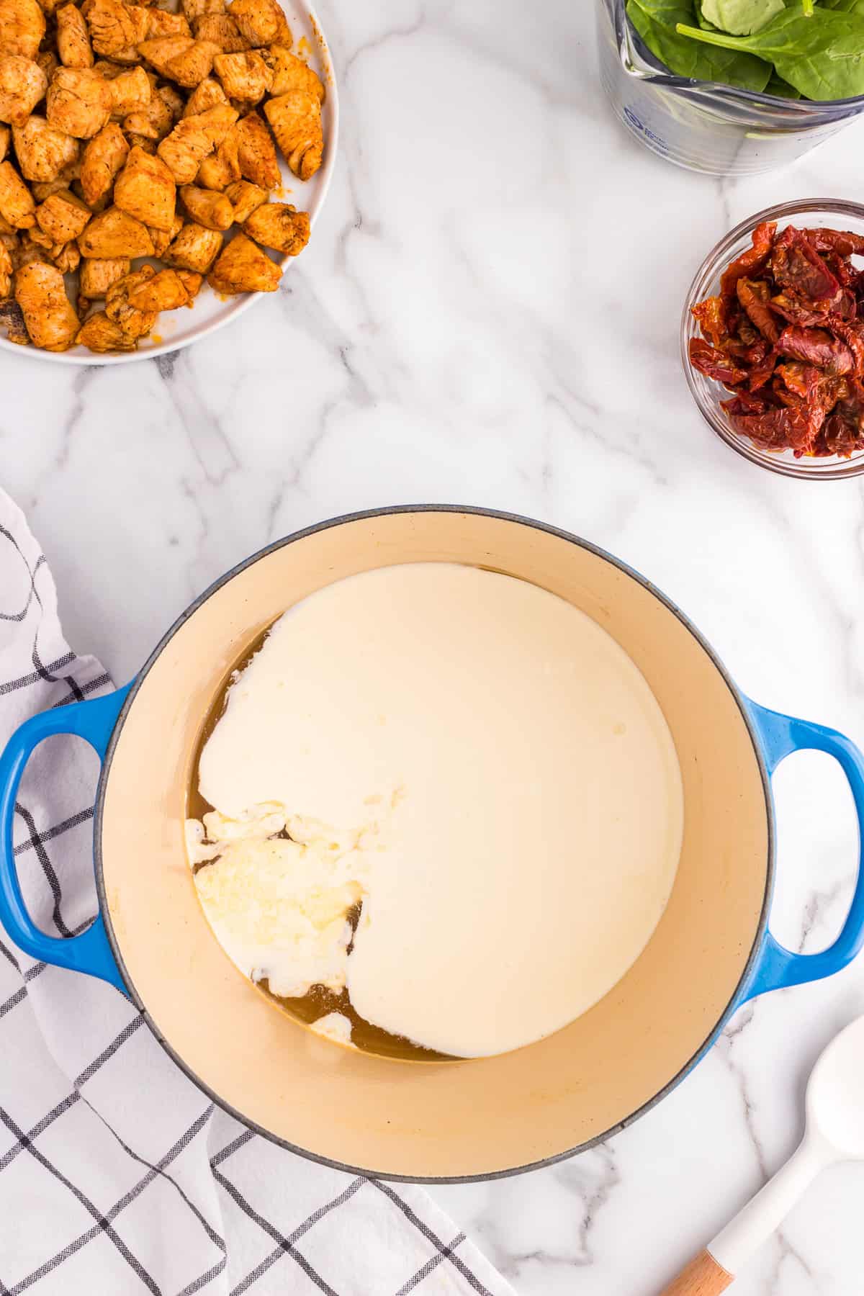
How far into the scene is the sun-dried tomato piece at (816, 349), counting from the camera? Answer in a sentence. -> Along the camera's viewing axis, the sun-dried tomato piece at (816, 349) is 57.9 centimeters out.
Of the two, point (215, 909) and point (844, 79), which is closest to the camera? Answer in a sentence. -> Of point (215, 909) and point (844, 79), the camera is closer to point (844, 79).
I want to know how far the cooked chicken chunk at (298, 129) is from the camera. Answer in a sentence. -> The cooked chicken chunk at (298, 129) sits 58.7 centimeters from the camera.
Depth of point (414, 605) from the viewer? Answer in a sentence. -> In this image, the depth of point (414, 605) is roughly 62.7 centimeters.
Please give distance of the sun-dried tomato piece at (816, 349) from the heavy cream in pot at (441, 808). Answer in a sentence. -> The Euclidean distance from the sun-dried tomato piece at (816, 349) to the heavy cream in pot at (441, 808) measures 25.3 centimeters.
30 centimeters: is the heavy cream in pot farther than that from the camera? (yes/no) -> yes
